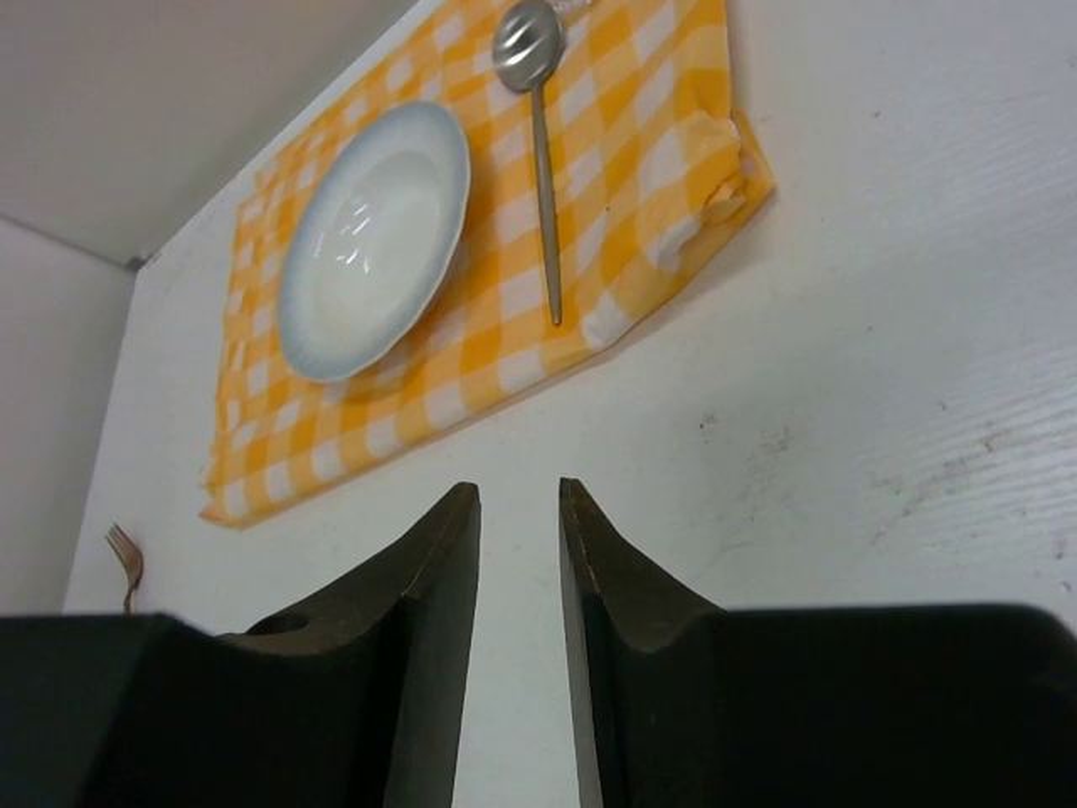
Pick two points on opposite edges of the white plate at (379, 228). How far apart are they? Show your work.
Physical size: about 17.4 cm
Edges: (316, 379), (433, 105)
Apparent size = sqrt((433 - 316)^2 + (379 - 105)^2) = 298 px
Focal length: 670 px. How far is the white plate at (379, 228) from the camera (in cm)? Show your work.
Distance = focal length * physical size / apparent size = 670 * 17.4 / 298 = 39.1 cm
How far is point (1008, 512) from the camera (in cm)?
19.3
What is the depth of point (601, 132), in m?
0.332
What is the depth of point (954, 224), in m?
0.224
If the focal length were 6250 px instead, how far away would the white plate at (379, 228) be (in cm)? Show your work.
Distance = focal length * physical size / apparent size = 6250 * 17.4 / 298 = 364.9 cm
